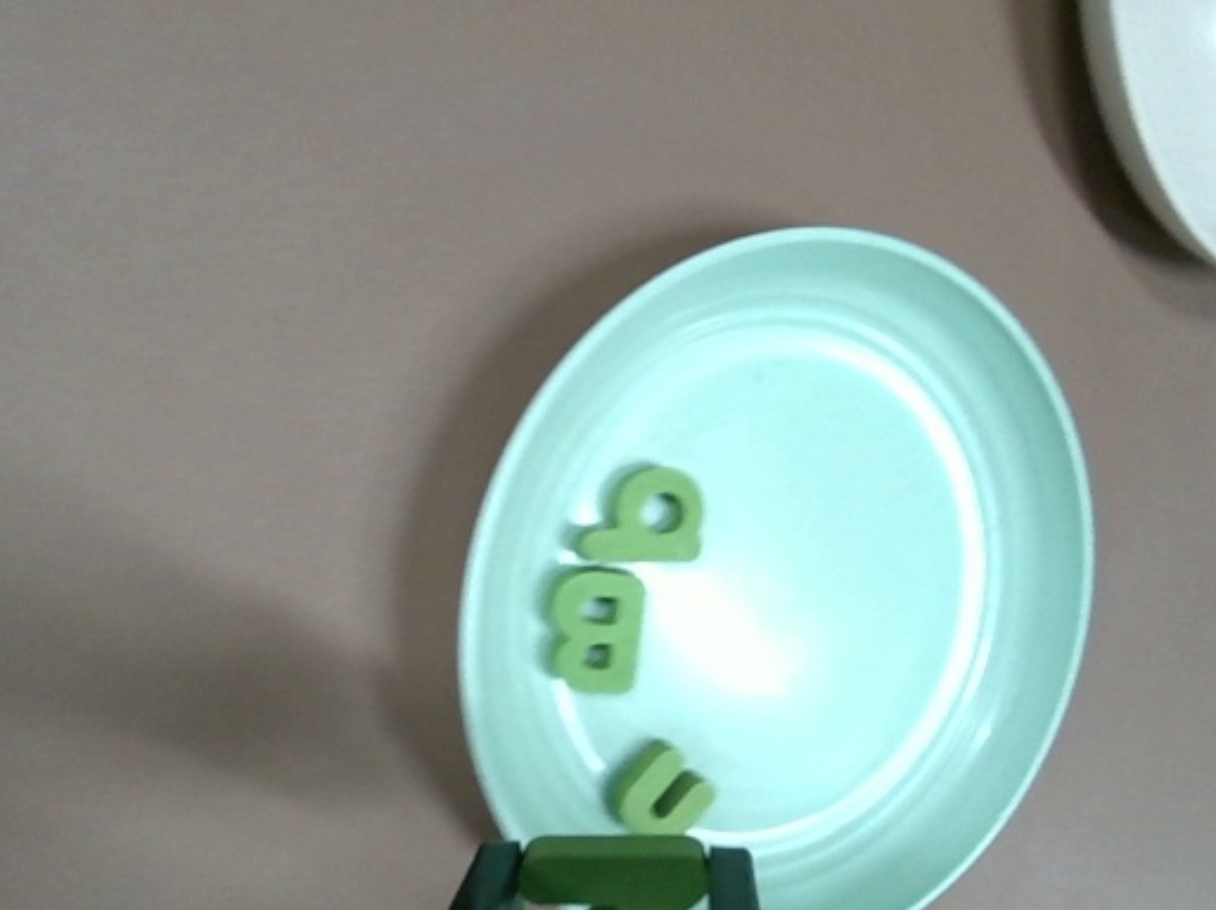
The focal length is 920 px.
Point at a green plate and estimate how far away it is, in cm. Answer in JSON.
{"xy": [861, 652], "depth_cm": 28.1}
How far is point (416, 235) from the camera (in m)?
0.207
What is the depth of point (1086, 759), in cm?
34.3
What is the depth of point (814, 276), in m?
0.237
